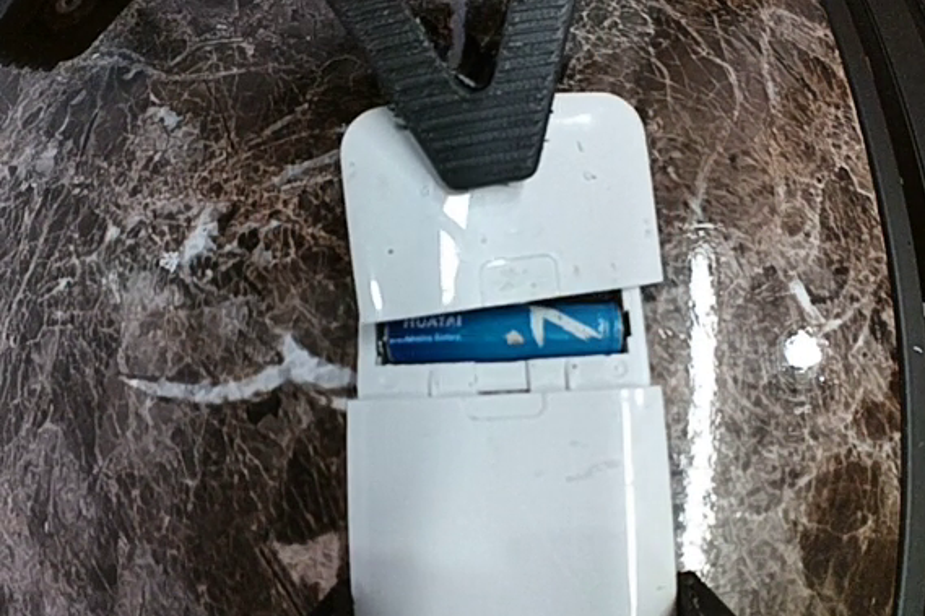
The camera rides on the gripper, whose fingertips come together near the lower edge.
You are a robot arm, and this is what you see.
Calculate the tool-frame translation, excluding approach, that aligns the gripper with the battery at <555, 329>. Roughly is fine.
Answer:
0.01 m to the right, 0.05 m up
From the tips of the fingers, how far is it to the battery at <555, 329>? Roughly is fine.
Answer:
0.05 m
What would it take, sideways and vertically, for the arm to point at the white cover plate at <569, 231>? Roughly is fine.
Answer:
0.01 m to the right, 0.06 m up
